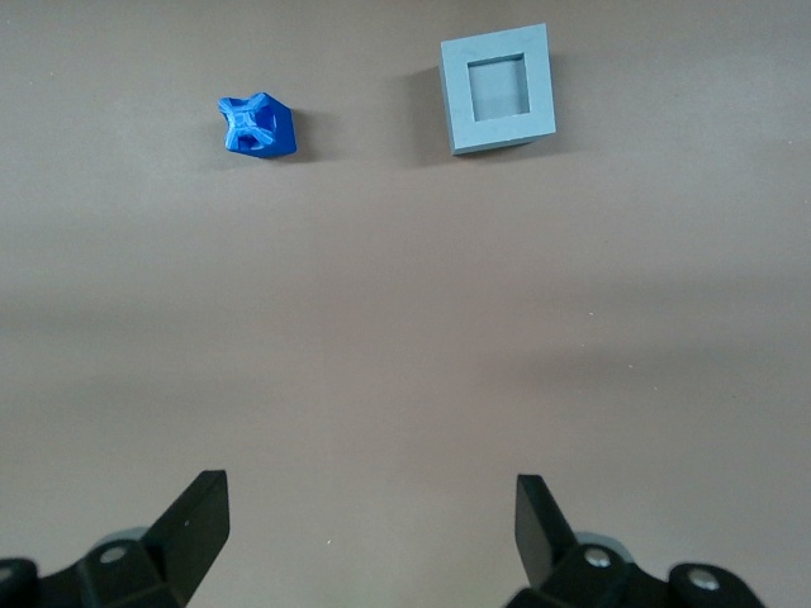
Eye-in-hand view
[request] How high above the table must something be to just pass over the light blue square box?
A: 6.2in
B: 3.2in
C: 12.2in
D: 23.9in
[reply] B
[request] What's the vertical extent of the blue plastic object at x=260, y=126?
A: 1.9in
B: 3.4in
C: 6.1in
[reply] B
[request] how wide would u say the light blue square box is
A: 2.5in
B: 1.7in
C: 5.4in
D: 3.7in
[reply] D
